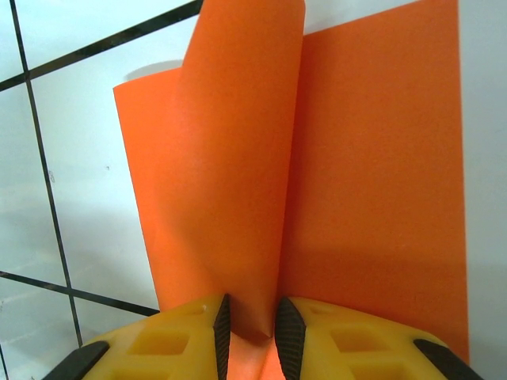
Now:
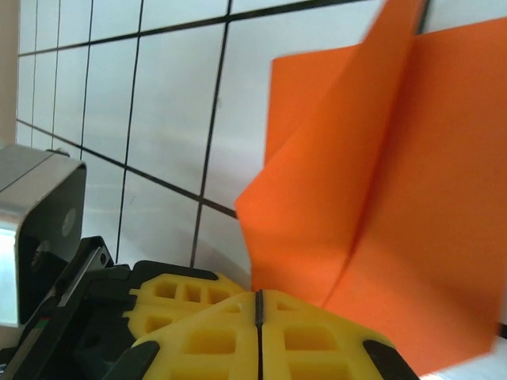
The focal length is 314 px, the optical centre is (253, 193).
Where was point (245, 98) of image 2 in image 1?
[75, 165]
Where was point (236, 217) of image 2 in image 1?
[111, 305]
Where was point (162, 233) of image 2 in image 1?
[43, 338]
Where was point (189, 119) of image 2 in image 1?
[28, 200]
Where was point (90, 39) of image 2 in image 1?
out of view
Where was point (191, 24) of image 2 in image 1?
out of view
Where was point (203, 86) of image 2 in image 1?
[29, 159]
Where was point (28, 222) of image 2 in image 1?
out of view
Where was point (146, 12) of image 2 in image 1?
out of view
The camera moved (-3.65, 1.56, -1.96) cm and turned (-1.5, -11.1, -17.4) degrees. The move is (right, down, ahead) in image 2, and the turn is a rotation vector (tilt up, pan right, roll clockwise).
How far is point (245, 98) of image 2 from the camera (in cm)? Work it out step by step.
In image 1: (75, 165)
Lens distortion: small
With the camera's turn undone = (75, 165) rotated by (1.5, 11.1, 17.4) degrees = (163, 120)
Parallax in x = 163 - 245 = -82 px
Pixels from centre = 163 - 253 = -90 px
Depth = (focal length · move right - pixels from centre · move ahead) / parallax = (314 · (-3.65) - (-90) · (-1.96)) / (-82) = (-1146.1 - 176.4) / (-82) = -1322.5 / (-82) = 16.1 cm
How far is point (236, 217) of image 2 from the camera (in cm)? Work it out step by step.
In image 1: (111, 305)
Lens distortion: small
With the camera's turn undone = (111, 305) rotated by (1.5, 11.1, 17.4) degrees = (156, 253)
Parallax in x = 156 - 236 = -80 px
Pixels from centre = 156 - 253 = -97 px
Depth = (focal length · move right - pixels from centre · move ahead) / parallax = (314 · (-3.65) - (-97) · (-1.96)) / (-80) = (-1146.1 - 190.12) / (-80) = -1336.22 / (-80) = 16.7 cm
